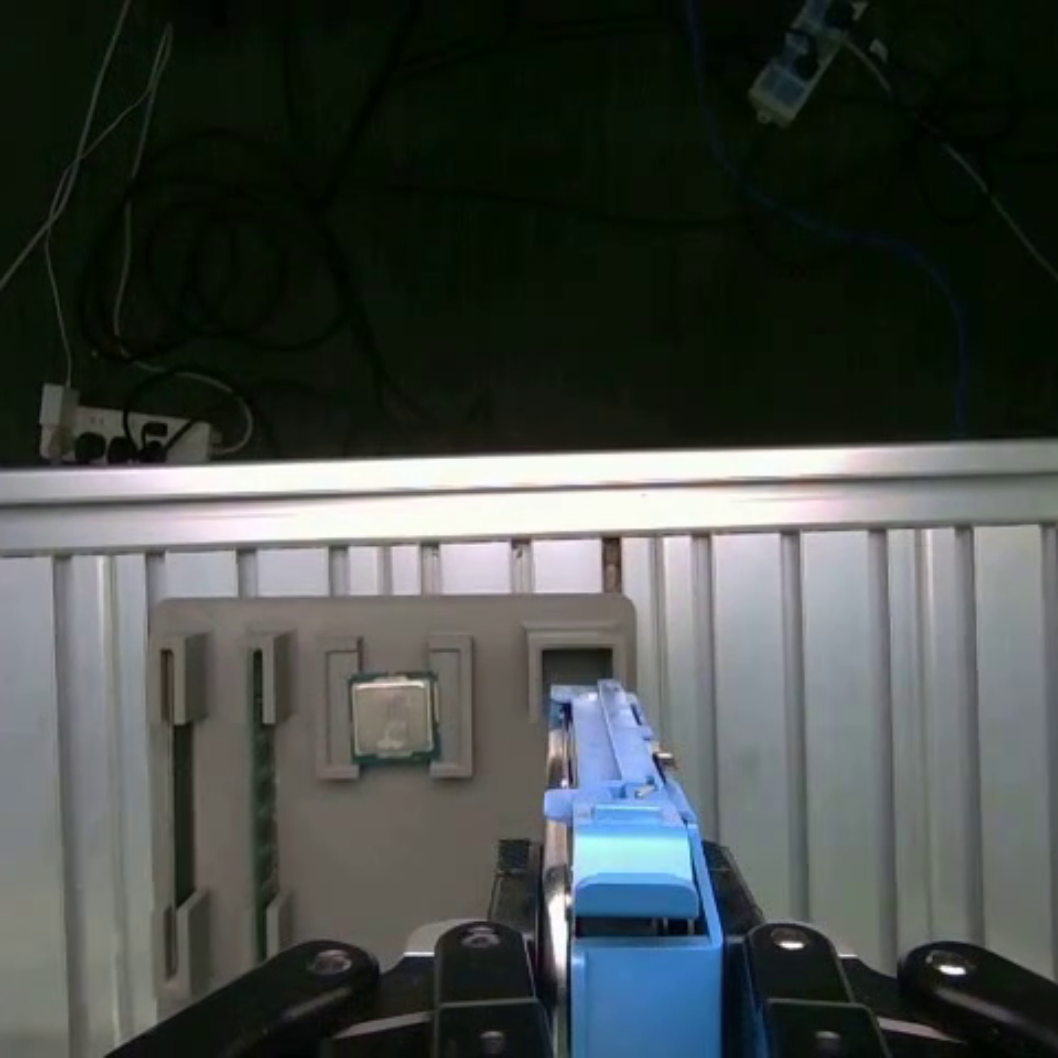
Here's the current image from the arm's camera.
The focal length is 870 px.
Prompt: In a horizontally flipped copy of this photo, which side would the small square chip near (x=393, y=721) be on compared with the empty rectangular pocket, right or left?
Response: right

Prompt: Which of the small square chip near (x=393, y=721) or the disk would a right-to-left scan of the image pass over first?
Response: the disk

Prompt: If the disk and the small square chip near (x=393, y=721) were lined up directly in front of the lens without changing how far each is from it, which would stay fully visible, the small square chip near (x=393, y=721) or the disk?
Response: the disk

